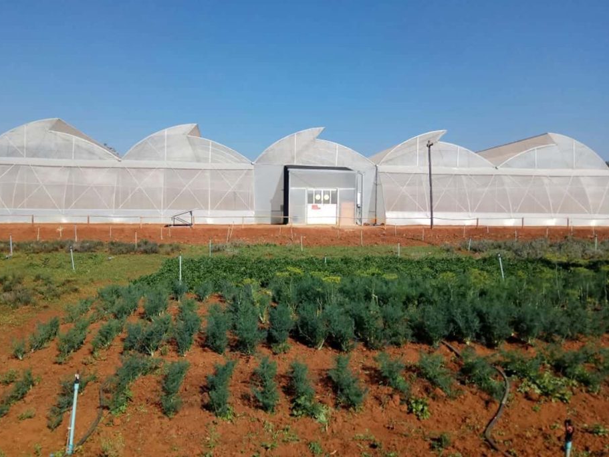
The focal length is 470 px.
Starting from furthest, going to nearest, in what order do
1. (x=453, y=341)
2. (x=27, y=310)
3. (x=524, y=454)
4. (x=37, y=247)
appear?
(x=37, y=247) > (x=27, y=310) > (x=453, y=341) > (x=524, y=454)

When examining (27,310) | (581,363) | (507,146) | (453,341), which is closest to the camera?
(581,363)

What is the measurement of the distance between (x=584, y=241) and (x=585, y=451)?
2638cm

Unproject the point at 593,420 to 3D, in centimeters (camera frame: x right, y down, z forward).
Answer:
(385, 256, 645)

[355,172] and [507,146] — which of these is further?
[507,146]

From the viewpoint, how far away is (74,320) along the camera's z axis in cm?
1029

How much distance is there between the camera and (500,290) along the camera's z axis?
1046 cm

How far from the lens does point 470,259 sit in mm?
19940

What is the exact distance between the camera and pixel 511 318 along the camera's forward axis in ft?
28.7

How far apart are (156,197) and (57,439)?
30913 mm

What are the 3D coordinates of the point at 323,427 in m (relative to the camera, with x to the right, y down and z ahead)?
(0.25, 2.59, 6.18)

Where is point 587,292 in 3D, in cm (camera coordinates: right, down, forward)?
(647, 147, 1103)

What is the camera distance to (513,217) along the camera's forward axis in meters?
39.5

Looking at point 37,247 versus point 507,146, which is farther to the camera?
point 507,146

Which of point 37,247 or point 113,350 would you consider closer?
point 113,350

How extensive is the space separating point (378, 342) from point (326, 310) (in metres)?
1.09

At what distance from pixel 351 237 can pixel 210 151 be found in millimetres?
13902

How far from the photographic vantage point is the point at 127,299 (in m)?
10.6

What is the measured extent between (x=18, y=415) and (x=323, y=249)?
777 inches

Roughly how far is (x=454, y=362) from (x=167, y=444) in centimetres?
463

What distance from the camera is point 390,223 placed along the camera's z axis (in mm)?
37756

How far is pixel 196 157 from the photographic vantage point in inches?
1446

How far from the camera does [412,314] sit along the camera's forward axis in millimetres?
9177
